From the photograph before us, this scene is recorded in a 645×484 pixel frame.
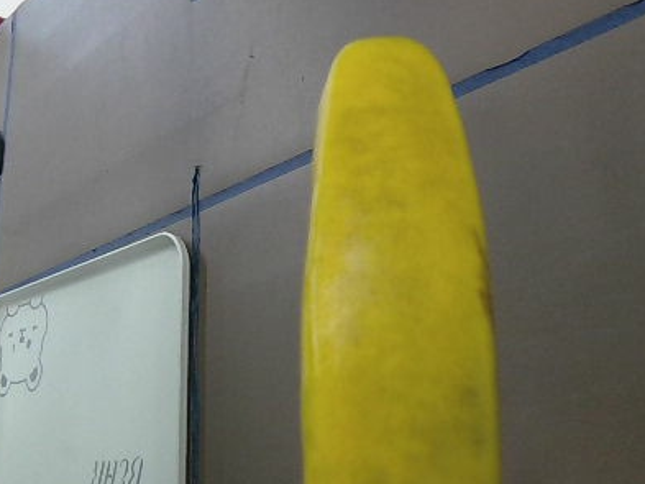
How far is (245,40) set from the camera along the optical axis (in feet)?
2.068

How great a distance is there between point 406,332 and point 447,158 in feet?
0.113

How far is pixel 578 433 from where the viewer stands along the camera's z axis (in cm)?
37.6

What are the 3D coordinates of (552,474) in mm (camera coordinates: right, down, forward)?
(114, 115, 382)

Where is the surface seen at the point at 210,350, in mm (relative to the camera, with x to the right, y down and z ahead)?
(-87, 84, 592)

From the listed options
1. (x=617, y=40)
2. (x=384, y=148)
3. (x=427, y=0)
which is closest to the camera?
(x=384, y=148)

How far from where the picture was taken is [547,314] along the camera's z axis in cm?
39.7

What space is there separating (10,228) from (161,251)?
13.15 inches

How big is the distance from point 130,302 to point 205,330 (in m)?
0.115

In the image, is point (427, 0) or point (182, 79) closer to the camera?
point (427, 0)

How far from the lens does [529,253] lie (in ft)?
1.348

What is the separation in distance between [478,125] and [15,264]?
0.621 meters

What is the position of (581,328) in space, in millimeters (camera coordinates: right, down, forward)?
(130, 44, 383)

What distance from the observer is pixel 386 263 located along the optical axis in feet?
0.402

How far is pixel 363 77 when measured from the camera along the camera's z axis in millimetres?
145

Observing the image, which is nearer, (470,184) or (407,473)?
(407,473)

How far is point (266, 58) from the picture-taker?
60.6 centimetres

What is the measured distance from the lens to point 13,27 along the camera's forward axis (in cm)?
101.3

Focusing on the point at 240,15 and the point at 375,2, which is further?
the point at 240,15

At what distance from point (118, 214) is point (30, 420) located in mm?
234

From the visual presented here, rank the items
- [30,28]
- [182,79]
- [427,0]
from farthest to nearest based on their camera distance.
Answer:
[30,28]
[182,79]
[427,0]

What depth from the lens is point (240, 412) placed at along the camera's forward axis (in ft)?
1.818

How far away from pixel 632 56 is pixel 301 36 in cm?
26.9
